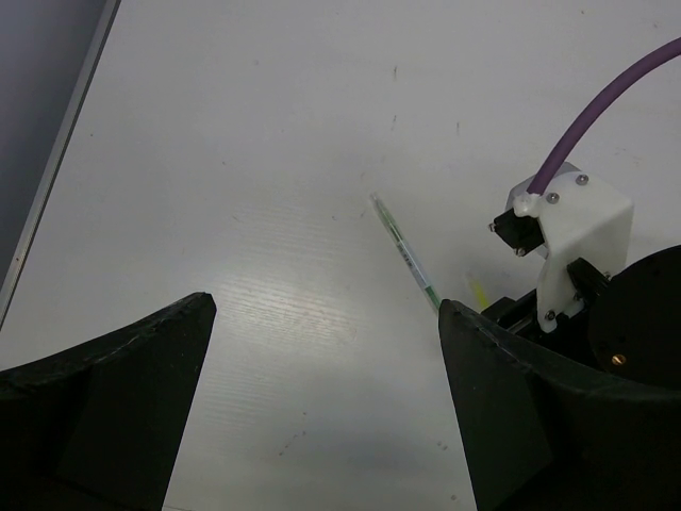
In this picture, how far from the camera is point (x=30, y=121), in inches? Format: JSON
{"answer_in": 15.7}
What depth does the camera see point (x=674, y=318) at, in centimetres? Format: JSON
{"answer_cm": 13.4}
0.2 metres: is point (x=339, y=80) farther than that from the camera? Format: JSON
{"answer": true}
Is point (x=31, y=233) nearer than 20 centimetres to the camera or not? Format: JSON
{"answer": false}
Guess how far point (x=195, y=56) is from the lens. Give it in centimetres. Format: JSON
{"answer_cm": 42.0}
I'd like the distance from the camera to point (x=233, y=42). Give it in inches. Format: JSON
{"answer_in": 16.7}
